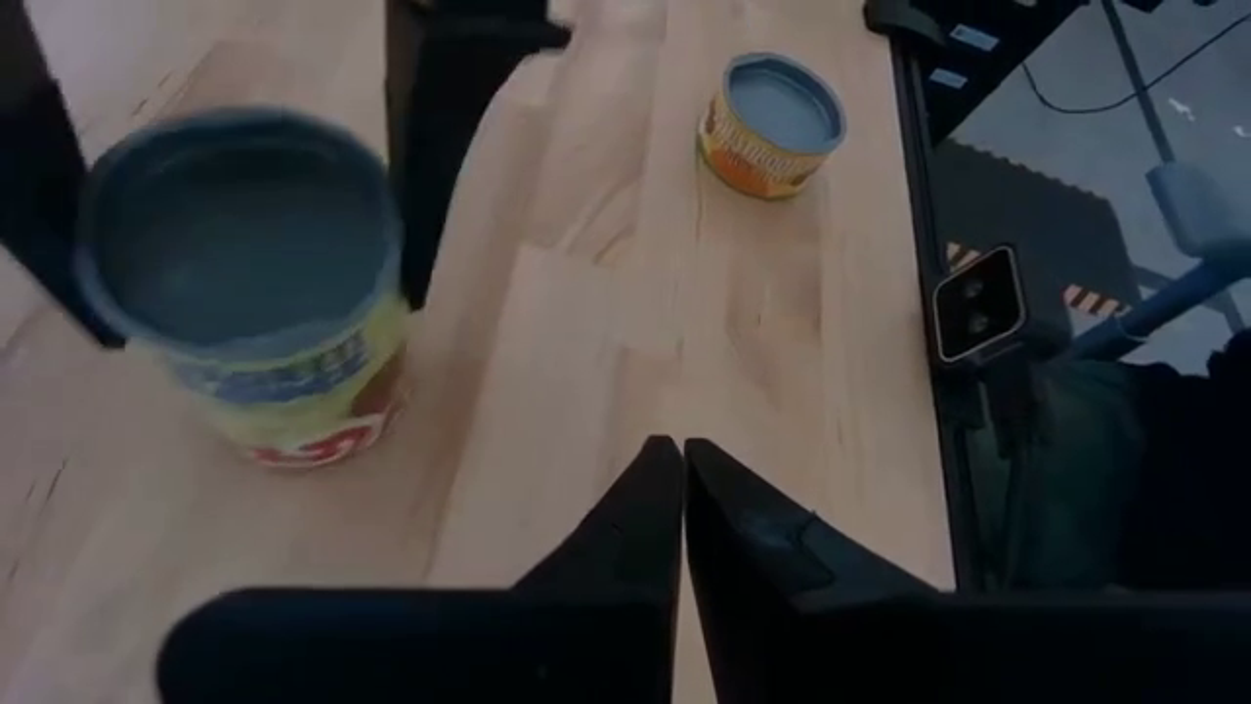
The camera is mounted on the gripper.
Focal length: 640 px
In the real world, how wide is the can located at x=771, y=130? (in mm) Reply in plain English.
=> The estimated width of the can located at x=771, y=130 is 58 mm.
Now find how far the yellow-and-red label located at x=763, y=169 is from the can located at x=771, y=130. (in mm) Reply in plain English.
=> distance from the can located at x=771, y=130 to the yellow-and-red label located at x=763, y=169 is roughly 18 mm
What's the distance from my viewpoint to the yellow-and-red label located at x=763, y=169? (in mm) Reply in plain English.
=> The estimated depth of the yellow-and-red label located at x=763, y=169 from the camera is 299 mm.
